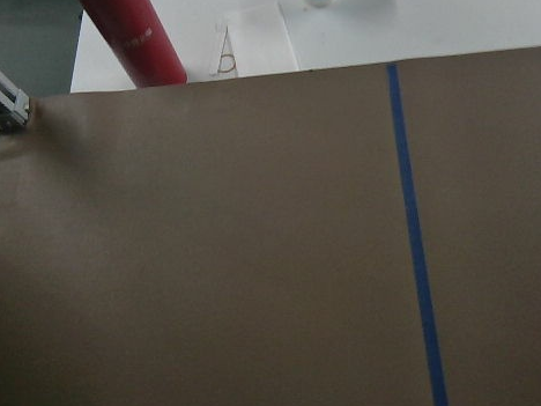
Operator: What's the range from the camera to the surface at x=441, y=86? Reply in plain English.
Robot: Seen from the camera, the surface at x=441, y=86 lies at a depth of 20.3 inches.
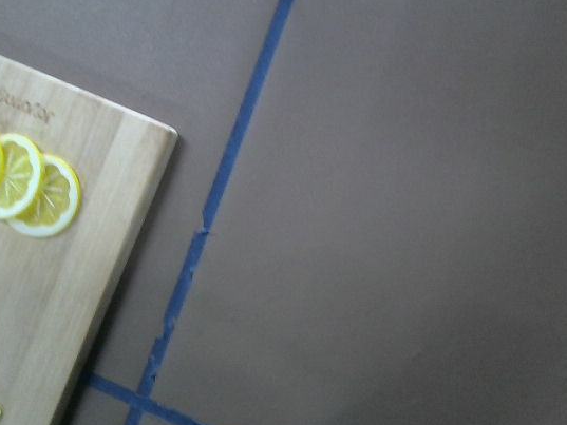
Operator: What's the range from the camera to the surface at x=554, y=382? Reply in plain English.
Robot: Seen from the camera, the surface at x=554, y=382 lies at a depth of 12.5 inches.
